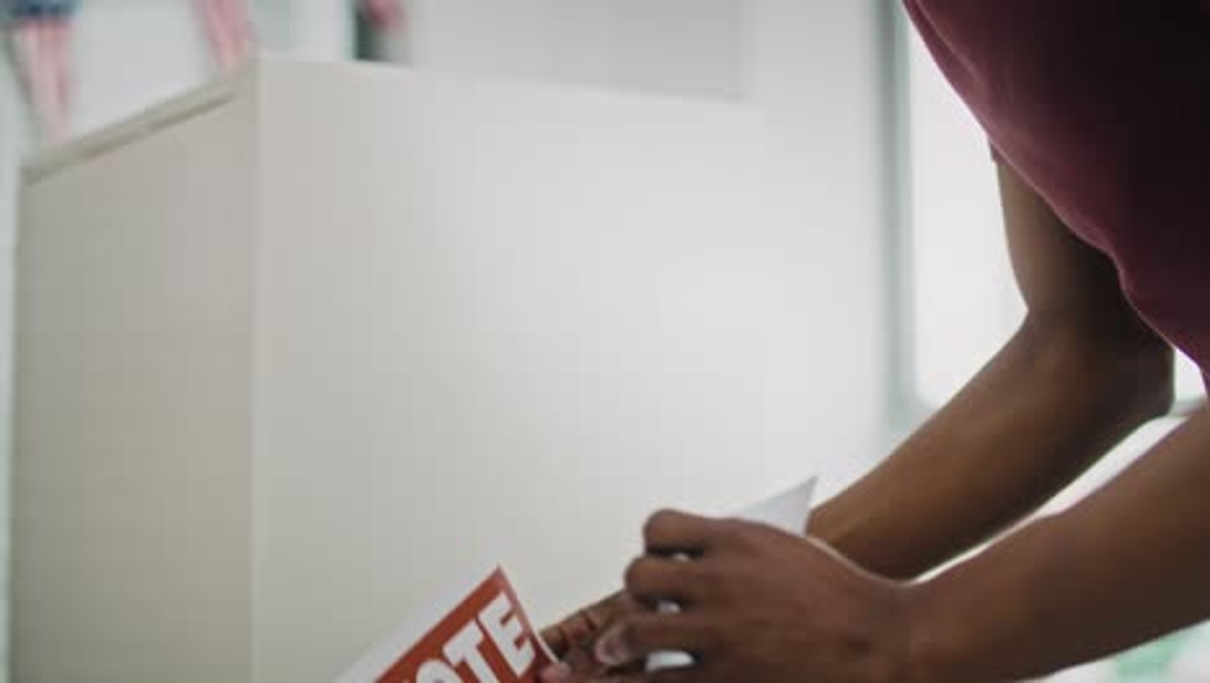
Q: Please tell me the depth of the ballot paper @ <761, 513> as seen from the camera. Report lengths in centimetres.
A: Roughly 94.6 centimetres from the viewpoint.
